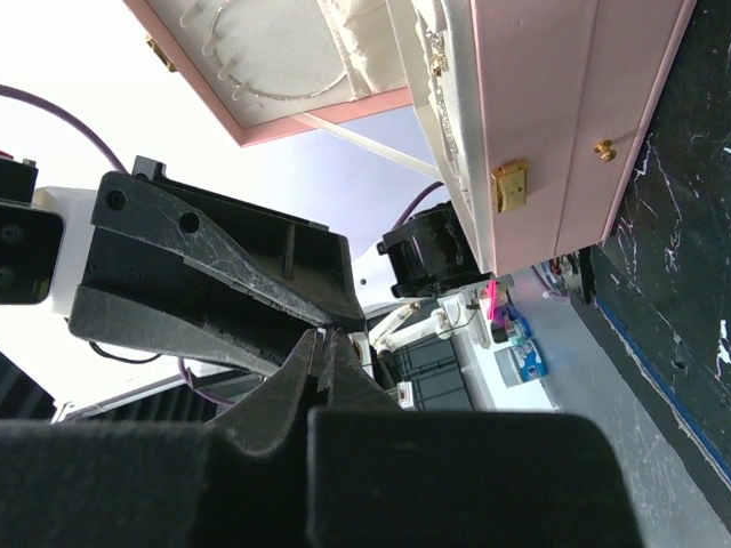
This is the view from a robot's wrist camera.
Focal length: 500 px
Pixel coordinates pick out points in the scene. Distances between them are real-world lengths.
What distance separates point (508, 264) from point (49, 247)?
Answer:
0.26 meters.
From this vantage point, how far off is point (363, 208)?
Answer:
0.82 meters.
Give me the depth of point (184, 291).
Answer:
0.21 meters.
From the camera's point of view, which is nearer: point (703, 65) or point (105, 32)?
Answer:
Point (703, 65).
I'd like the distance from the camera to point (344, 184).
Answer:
0.79 meters.
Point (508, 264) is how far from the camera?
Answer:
0.33 meters.
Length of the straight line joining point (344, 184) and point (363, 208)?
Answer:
0.05 meters.
